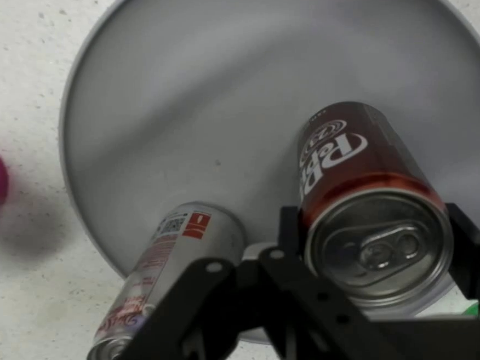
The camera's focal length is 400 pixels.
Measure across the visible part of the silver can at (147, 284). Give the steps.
Physical size ≈ 9.8 cm
Endpoints: (99, 326), (231, 214)
Size in pixels = sqrt((231 - 99)^2 + (326 - 214)^2) = 173 px
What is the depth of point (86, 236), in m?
0.285
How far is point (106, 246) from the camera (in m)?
0.271
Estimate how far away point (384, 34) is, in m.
0.207
